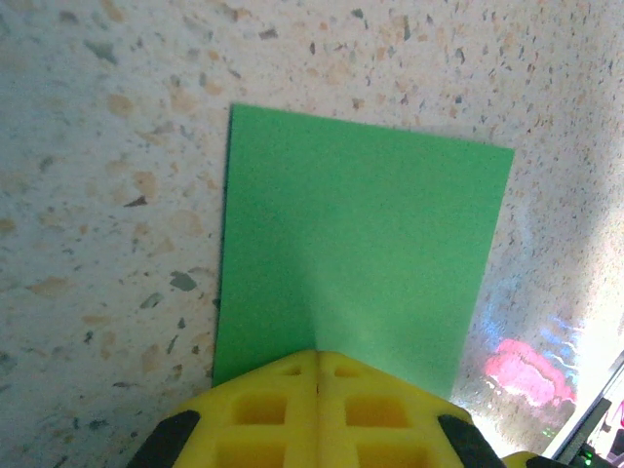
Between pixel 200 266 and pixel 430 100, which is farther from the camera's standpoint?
pixel 430 100

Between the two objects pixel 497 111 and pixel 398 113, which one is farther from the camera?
pixel 497 111

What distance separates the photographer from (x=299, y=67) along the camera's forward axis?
0.223 ft

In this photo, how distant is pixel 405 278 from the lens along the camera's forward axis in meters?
0.107

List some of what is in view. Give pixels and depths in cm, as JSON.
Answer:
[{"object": "sheet", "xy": [361, 244], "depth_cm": 9.2}]

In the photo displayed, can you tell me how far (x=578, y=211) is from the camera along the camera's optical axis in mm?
187

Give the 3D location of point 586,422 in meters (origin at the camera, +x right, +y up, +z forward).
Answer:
(0.291, -0.200, 0.398)

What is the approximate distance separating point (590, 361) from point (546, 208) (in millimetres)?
246

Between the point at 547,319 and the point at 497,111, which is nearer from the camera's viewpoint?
the point at 497,111

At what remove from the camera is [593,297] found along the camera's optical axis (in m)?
0.260

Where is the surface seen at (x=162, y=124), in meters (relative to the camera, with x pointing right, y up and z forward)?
(-0.022, 0.016, 0.056)

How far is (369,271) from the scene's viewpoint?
0.097m

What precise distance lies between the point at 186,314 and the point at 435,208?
2.84 inches

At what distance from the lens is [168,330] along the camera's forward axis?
67 mm

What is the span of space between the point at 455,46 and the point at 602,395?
1.632 ft

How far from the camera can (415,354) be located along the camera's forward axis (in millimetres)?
123

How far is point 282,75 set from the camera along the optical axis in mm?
66
